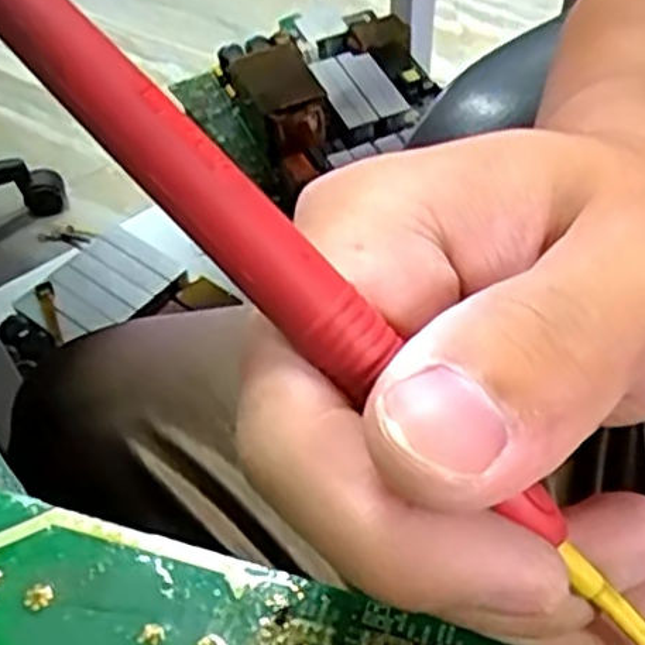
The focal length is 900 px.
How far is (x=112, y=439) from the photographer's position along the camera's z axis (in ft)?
1.537

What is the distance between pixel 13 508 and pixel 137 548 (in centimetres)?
2.5

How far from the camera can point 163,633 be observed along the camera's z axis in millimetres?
147

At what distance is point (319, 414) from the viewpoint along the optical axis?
0.115 metres

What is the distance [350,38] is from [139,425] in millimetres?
691

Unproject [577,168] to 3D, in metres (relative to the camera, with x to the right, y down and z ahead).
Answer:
(0.041, -0.024, 0.143)

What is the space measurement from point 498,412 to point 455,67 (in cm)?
155.3

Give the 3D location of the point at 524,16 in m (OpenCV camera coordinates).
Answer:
(0.351, -0.525, 1.586)

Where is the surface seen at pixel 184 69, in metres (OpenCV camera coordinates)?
(-0.239, -0.435, 1.622)

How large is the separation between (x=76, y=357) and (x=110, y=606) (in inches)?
14.44

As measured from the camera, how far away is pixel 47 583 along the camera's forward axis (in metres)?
0.153

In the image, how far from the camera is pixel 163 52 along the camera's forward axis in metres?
1.588

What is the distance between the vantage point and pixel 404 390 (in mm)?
107

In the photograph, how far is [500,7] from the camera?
160.3 cm

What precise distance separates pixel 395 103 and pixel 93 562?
2.875 feet

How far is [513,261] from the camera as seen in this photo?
5.38 inches

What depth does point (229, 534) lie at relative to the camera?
45.9 centimetres

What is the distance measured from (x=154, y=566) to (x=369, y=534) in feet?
0.186
